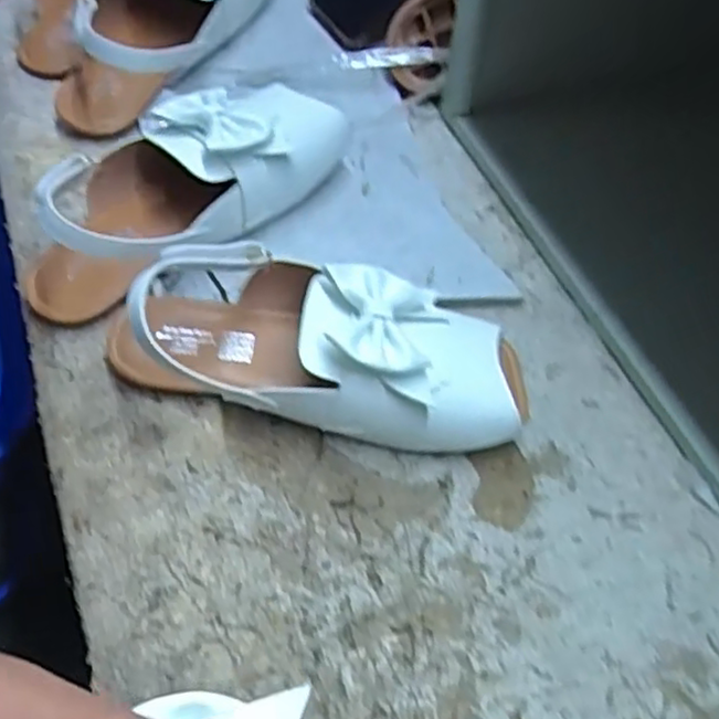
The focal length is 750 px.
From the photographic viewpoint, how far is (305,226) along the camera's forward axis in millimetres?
458

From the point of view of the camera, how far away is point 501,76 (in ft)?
1.62

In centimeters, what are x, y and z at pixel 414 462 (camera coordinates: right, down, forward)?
(2.8, 5.2, 38.0)

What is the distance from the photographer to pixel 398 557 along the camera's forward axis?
351mm

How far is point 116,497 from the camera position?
356 millimetres

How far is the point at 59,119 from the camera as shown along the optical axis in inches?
19.99

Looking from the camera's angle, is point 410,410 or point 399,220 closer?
point 410,410

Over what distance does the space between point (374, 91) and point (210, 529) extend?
0.33m

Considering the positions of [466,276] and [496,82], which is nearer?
[466,276]

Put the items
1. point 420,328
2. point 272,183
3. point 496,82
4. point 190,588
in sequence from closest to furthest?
point 190,588, point 420,328, point 272,183, point 496,82

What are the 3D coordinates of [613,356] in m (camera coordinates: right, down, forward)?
(0.139, -0.001, 0.425)

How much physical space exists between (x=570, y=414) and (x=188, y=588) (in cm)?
21.3

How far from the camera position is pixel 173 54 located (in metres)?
0.49

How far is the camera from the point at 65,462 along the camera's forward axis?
0.36 metres

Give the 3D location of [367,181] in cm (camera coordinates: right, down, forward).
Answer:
(0.4, -11.2, 48.4)

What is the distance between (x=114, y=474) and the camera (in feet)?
1.19

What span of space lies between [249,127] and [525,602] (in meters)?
0.28

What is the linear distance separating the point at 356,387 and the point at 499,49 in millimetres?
251

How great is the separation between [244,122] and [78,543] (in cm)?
24.2

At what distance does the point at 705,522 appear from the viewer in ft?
1.21

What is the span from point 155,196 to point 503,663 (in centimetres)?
33.8

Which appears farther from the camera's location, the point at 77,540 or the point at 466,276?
the point at 466,276

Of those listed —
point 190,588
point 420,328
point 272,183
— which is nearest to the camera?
point 190,588
